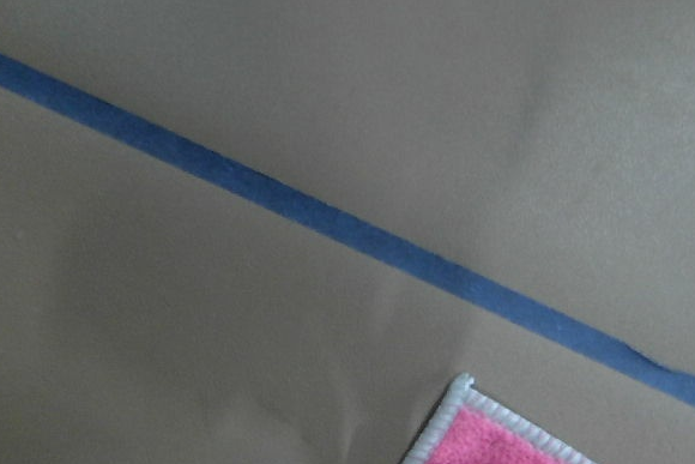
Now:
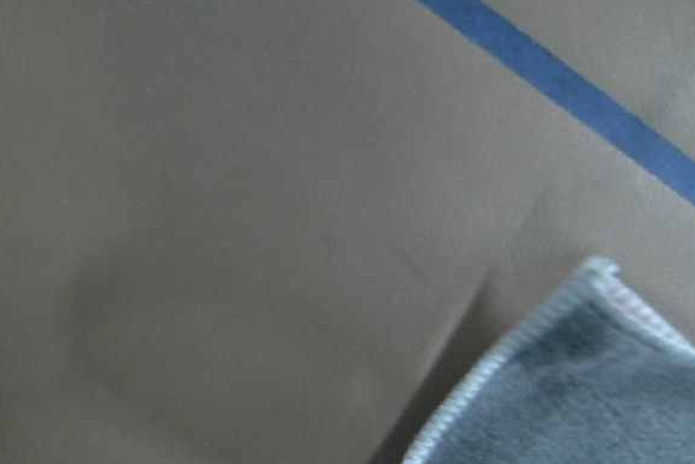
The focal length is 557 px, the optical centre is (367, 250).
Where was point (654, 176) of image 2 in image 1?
[467, 297]
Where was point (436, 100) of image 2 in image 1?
[276, 269]
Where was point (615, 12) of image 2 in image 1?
[409, 173]
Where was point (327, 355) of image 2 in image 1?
out of view
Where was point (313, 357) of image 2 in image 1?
out of view
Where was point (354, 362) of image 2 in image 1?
out of view
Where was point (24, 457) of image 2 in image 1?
out of view
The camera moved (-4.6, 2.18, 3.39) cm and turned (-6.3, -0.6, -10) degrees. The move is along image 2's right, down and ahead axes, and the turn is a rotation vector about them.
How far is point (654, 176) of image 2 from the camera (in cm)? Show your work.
Match in image 1: (467, 297)
Lens distortion: small
Without the rotation = (467, 297) rotated by (6.3, 0.6, 10) degrees = (468, 253)
Parallax in x = 468 - 654 = -186 px
Pixels from centre = 468 - 367 = 101 px
Depth = (focal length * move right - pixels from centre * move ahead) / parallax = (557 * (-4.6) - 101 * 3.39) / (-186) = (-2562.2 - 342.39) / (-186) = -2904.59 / (-186) = 15.6 cm
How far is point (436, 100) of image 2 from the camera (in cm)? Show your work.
Match in image 1: (276, 269)
Lens distortion: small
Without the rotation = (276, 269) rotated by (6.3, 0.6, 10) degrees = (285, 192)
Parallax in x = 285 - 436 = -151 px
Pixels from centre = 285 - 367 = -82 px
Depth = (focal length * move right - pixels from centre * move ahead) / parallax = (557 * (-4.6) - (-82) * 3.39) / (-151) = (-2562.2 - (-277.98)) / (-151) = -2284.22 / (-151) = 15.1 cm
